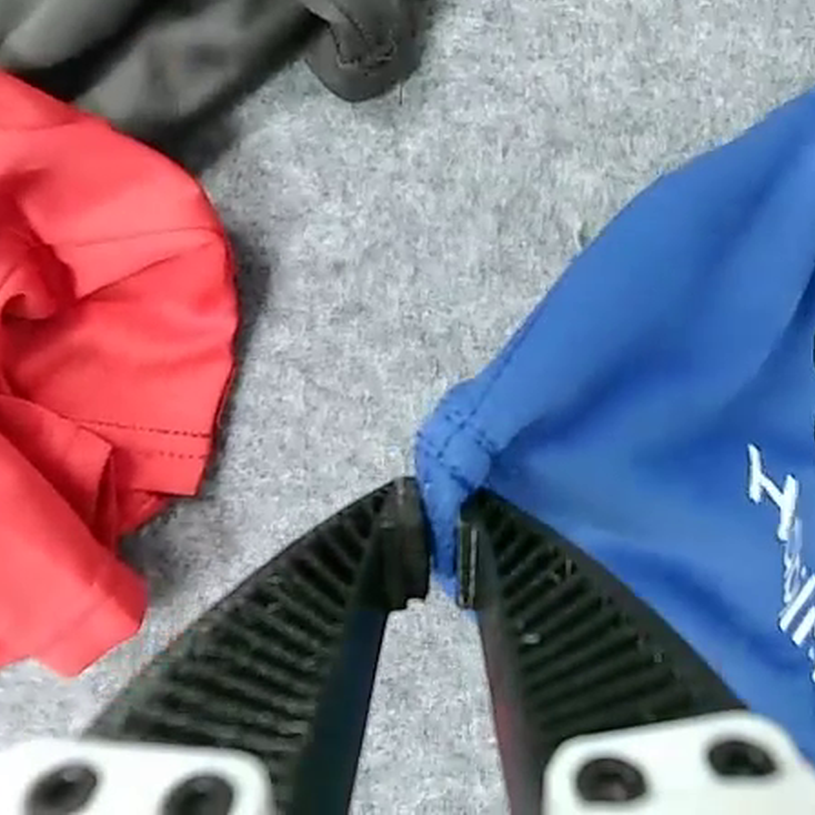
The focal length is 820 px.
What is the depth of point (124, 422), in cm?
23.4
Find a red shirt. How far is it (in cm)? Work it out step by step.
Pixel: (71, 286)
Edges: (71, 110), (71, 674)
Apparent size = 674 − 110 = 564 px
True size ≈ 14.7 cm
Depth = focal length × true size / apparent size = 820 × 14.7 / 564 = 21.4 cm
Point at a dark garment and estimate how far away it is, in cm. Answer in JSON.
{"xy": [108, 24], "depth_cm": 21.2}
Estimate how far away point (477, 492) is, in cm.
13.3
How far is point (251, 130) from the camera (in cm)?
24.5
